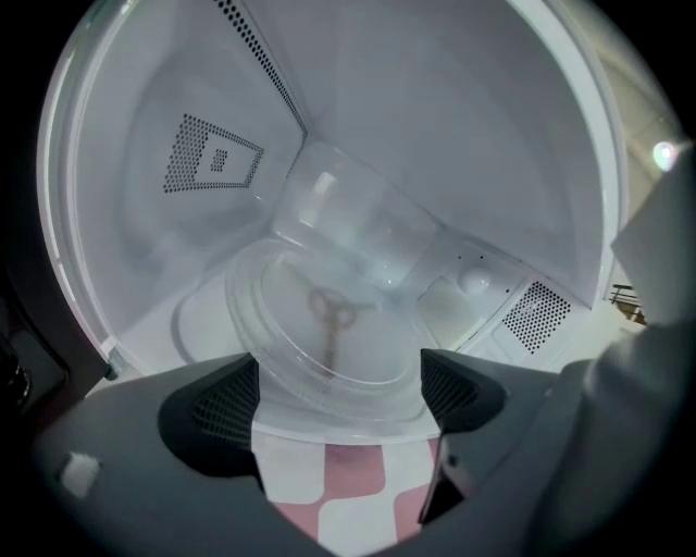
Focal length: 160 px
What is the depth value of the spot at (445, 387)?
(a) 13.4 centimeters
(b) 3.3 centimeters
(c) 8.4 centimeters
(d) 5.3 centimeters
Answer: (d) 5.3 centimeters
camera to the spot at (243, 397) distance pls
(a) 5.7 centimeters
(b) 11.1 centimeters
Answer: (a) 5.7 centimeters
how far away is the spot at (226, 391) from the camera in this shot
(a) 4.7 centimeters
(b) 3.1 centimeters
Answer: (a) 4.7 centimeters
